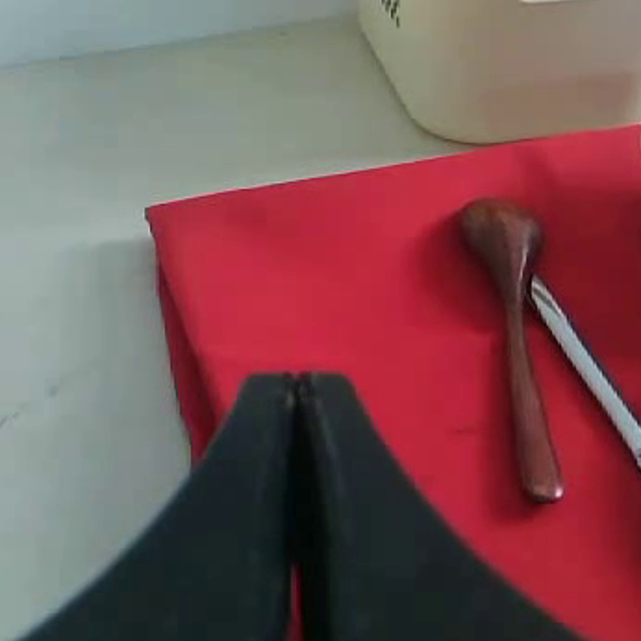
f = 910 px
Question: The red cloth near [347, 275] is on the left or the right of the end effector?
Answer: Right.

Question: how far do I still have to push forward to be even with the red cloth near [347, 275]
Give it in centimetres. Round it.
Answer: 29 cm.

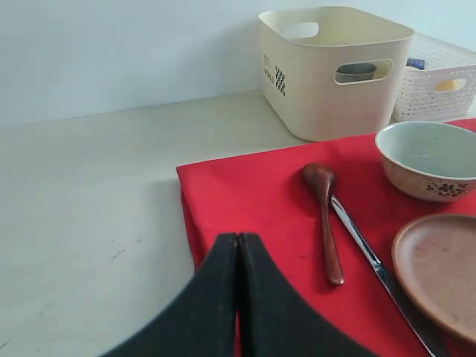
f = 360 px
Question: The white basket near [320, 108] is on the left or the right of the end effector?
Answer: Right.

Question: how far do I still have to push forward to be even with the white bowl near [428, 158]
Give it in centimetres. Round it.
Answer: 33 cm.

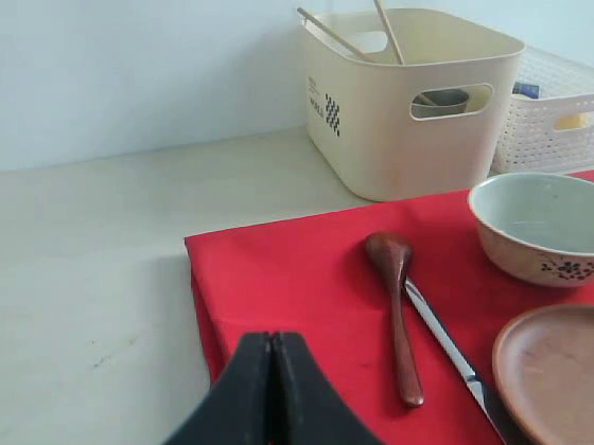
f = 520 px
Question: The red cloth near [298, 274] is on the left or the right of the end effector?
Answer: Right.

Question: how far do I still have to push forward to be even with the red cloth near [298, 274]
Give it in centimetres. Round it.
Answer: 29 cm.

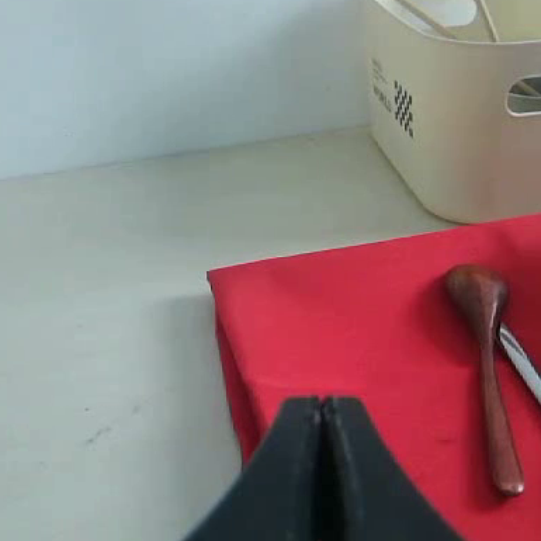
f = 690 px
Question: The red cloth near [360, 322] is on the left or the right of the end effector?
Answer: Right.

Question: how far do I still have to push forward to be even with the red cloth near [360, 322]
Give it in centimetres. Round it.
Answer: 29 cm.

